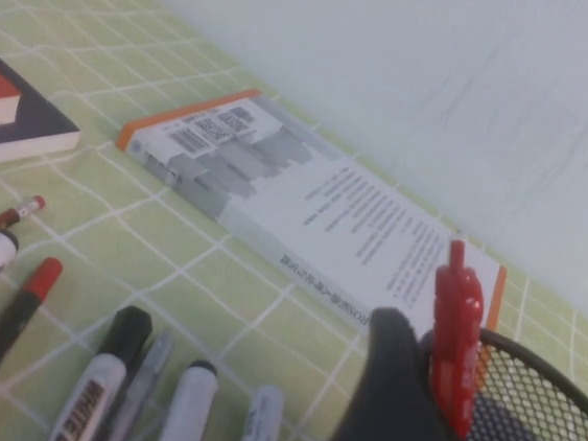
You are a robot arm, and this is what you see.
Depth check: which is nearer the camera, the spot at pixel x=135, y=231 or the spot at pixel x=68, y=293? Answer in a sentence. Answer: The spot at pixel x=68, y=293 is closest.
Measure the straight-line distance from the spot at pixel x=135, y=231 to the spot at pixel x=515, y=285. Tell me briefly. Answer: Roughly 34.9 centimetres.
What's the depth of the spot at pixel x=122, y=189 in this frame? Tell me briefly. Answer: Roughly 36.2 centimetres from the viewpoint.
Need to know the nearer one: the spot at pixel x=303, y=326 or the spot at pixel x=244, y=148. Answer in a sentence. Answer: Pretty sure it's the spot at pixel x=303, y=326.
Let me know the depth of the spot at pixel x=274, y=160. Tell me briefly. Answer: Depth: 45.6 centimetres.
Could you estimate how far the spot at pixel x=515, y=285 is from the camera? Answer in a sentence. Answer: I'd say 54.6 centimetres.
